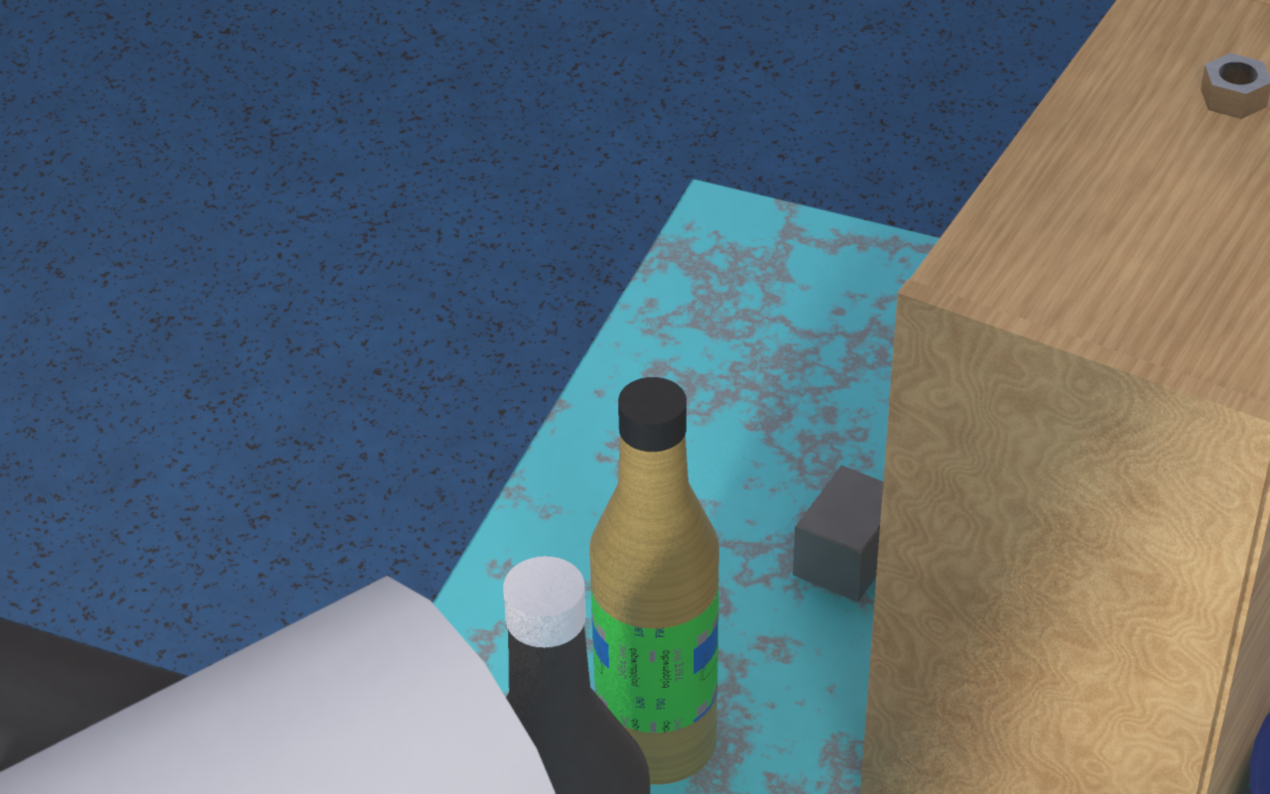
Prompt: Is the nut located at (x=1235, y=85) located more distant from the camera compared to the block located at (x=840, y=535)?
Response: No

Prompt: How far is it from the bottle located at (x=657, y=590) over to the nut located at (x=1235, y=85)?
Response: ~33.7 centimeters

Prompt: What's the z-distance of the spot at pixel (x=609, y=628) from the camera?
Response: ~119.1 centimeters

